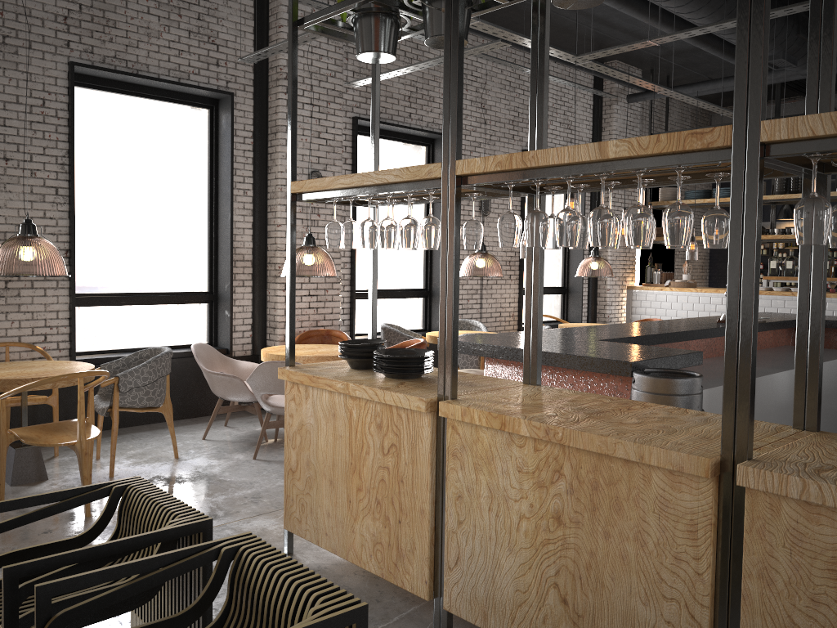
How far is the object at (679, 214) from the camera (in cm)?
273.4
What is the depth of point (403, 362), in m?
3.616
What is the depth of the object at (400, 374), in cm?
364.0
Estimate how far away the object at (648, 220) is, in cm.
284.1
